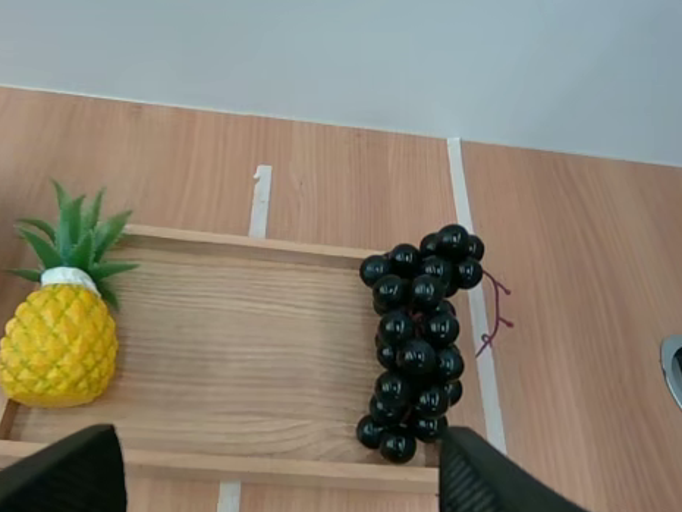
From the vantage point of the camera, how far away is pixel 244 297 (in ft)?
1.262

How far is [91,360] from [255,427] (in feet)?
0.330

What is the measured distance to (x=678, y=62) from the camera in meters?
0.460

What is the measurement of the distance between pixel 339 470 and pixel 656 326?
282 mm

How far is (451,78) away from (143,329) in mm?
309

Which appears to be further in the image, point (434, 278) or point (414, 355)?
point (434, 278)

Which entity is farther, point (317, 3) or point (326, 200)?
point (326, 200)

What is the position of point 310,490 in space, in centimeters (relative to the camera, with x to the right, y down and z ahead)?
(-1.8, 13.8, 32.3)

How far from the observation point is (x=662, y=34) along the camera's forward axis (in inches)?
17.28

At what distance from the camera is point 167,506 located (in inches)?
12.12

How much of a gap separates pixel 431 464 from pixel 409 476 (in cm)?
2.3

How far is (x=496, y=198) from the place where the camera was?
487mm

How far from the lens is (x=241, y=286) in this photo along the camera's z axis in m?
0.389

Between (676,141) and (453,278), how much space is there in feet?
1.050

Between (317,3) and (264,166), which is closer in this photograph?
(317,3)

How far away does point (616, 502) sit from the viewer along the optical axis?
0.346 meters

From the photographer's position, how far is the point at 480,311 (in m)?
0.415

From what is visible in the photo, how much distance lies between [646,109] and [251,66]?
1.109 feet

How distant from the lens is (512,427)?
36.6cm

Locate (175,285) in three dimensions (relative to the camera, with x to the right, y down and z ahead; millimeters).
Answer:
(-111, 20, 383)

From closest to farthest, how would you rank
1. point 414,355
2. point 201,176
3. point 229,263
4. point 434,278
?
point 414,355 → point 434,278 → point 229,263 → point 201,176

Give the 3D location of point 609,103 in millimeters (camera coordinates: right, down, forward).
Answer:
(229, -130, 491)

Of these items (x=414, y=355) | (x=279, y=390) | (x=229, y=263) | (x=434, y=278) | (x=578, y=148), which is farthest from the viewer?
(x=578, y=148)
